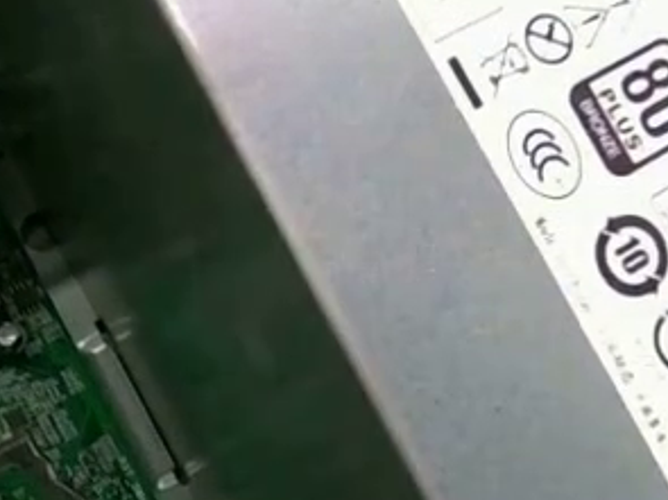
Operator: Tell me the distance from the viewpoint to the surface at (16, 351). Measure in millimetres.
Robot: 194mm
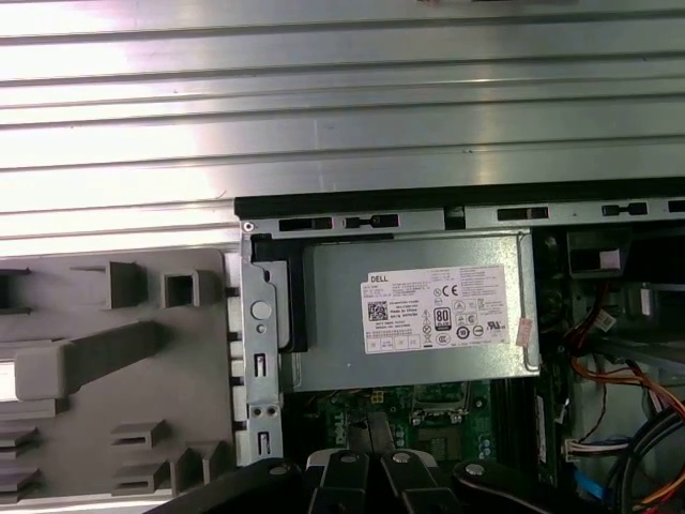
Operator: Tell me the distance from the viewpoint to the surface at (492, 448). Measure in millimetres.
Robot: 362mm
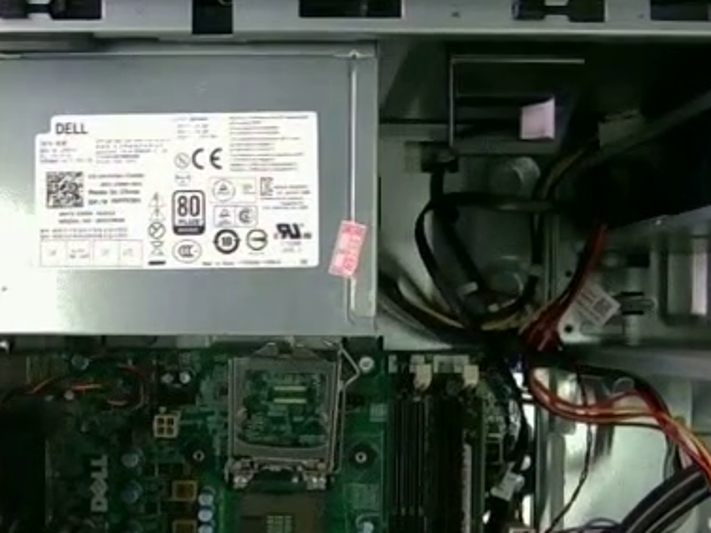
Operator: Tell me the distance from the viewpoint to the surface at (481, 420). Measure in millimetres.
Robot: 315mm
